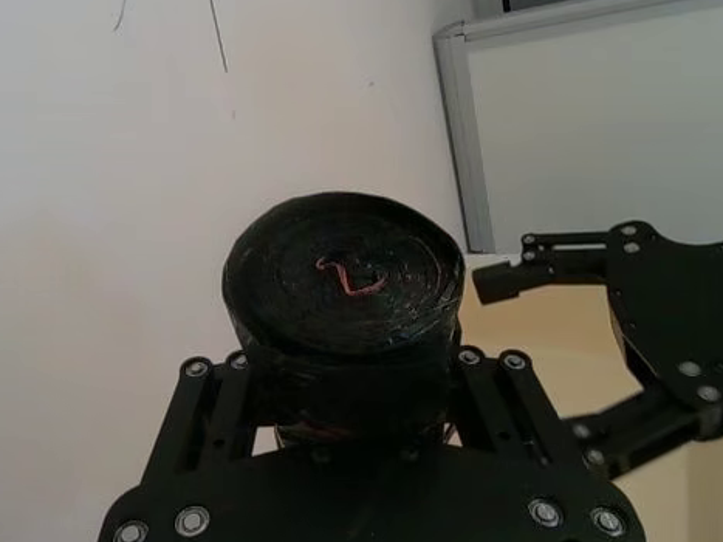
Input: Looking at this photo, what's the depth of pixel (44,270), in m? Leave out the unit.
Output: 0.222
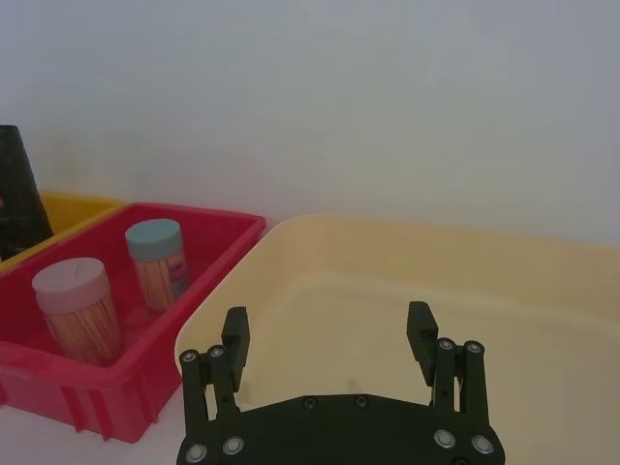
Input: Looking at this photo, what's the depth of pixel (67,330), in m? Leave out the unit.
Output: 0.287
